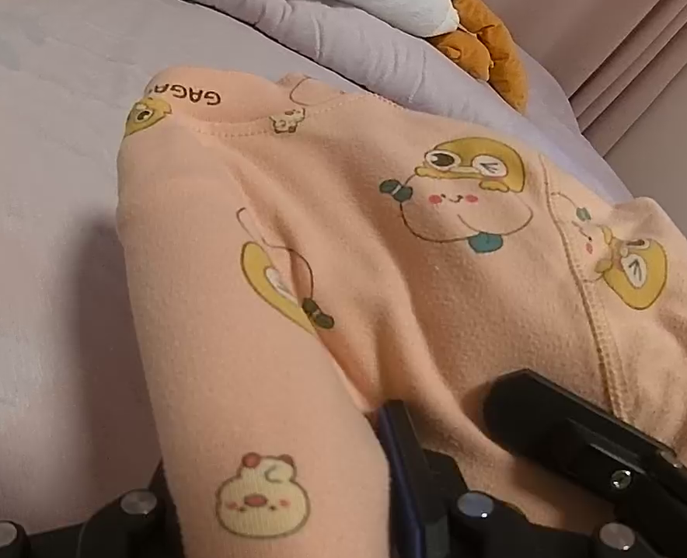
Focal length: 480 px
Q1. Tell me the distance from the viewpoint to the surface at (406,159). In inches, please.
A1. 5.1 inches

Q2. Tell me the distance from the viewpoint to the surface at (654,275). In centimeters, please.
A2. 10.6 centimeters

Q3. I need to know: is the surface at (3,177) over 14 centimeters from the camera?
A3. Yes

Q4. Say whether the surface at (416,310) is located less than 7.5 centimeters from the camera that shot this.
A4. No

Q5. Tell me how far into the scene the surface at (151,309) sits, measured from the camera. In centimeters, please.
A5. 9.1 centimeters

